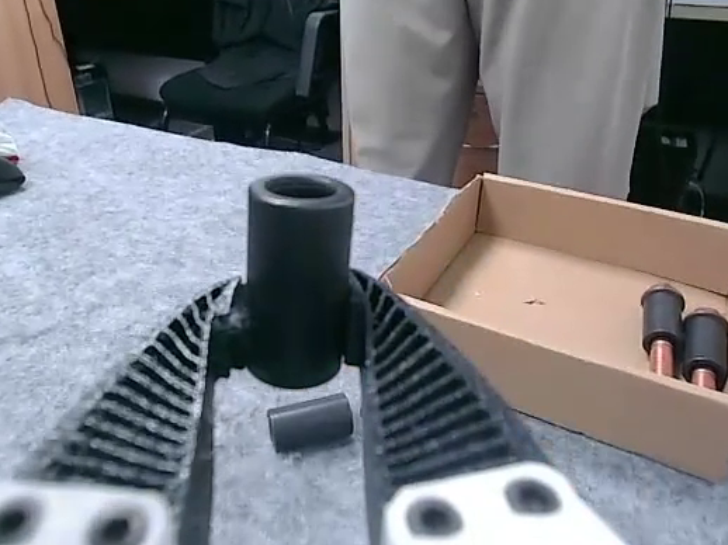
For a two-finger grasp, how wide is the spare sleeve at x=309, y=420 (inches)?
About 0.7 in across.
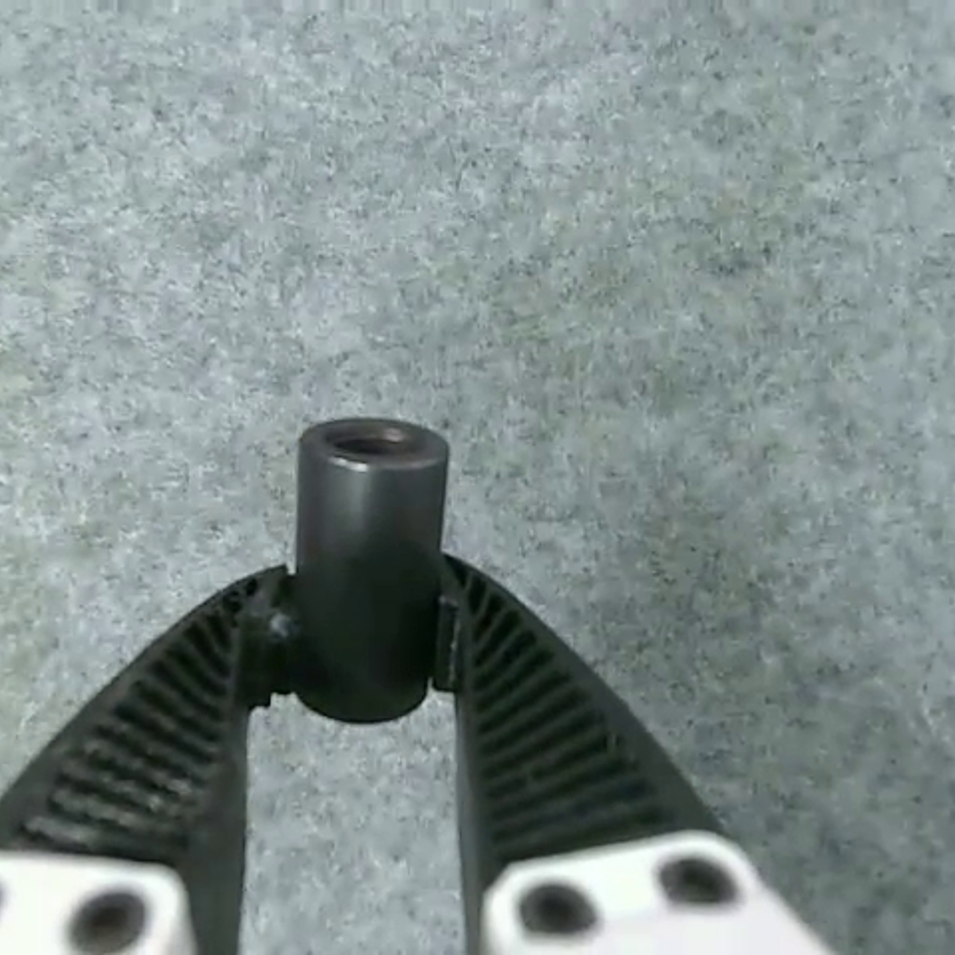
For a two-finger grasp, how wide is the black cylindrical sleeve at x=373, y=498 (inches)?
About 0.7 in across.
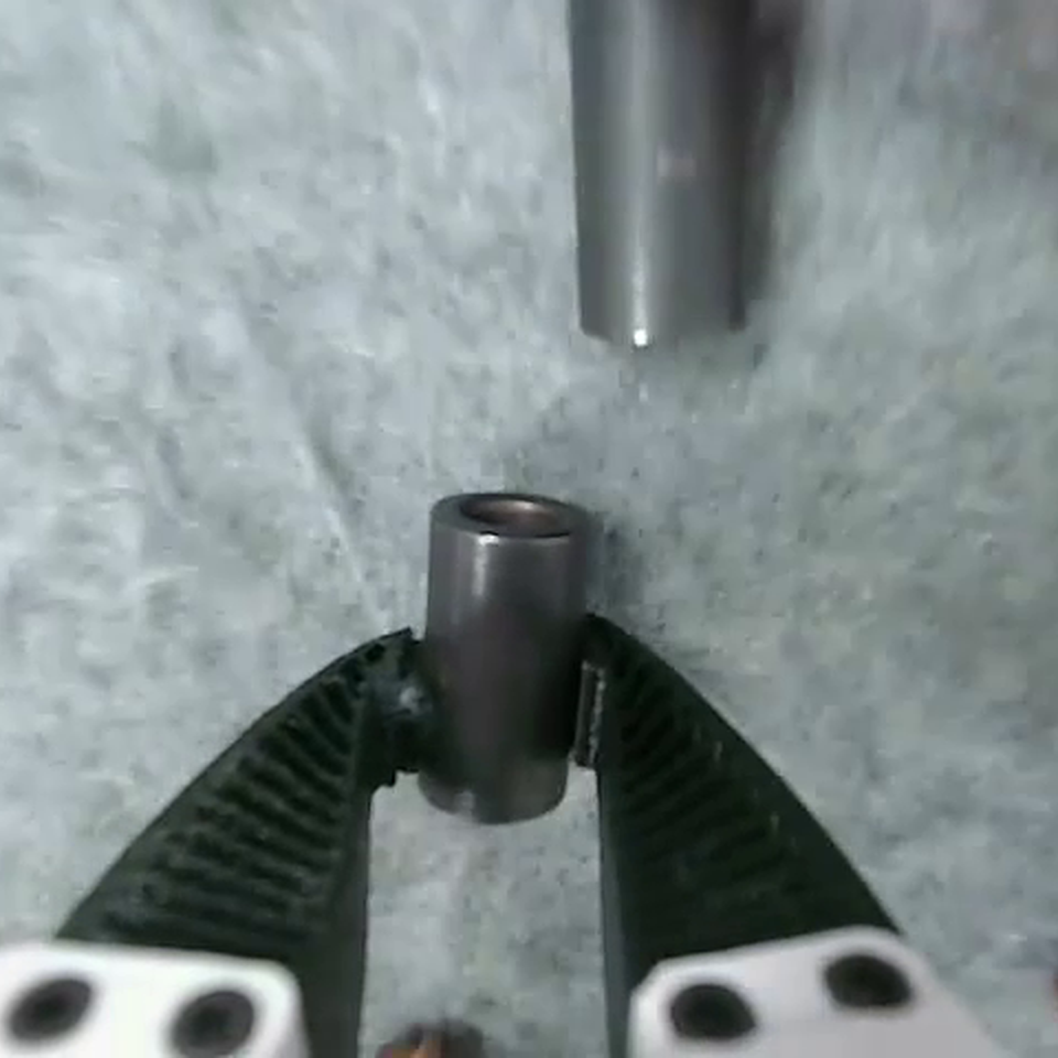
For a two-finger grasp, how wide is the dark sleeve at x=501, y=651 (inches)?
About 0.7 in across.
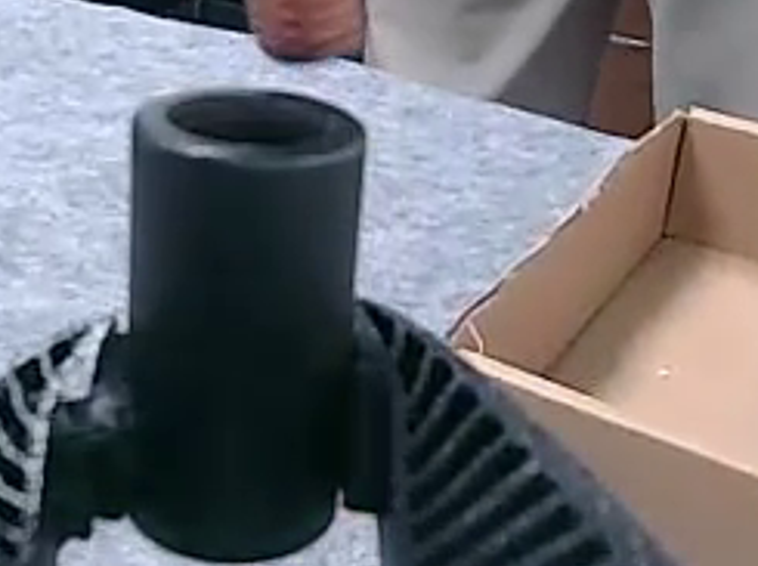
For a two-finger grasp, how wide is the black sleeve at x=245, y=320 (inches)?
About 0.8 in across.
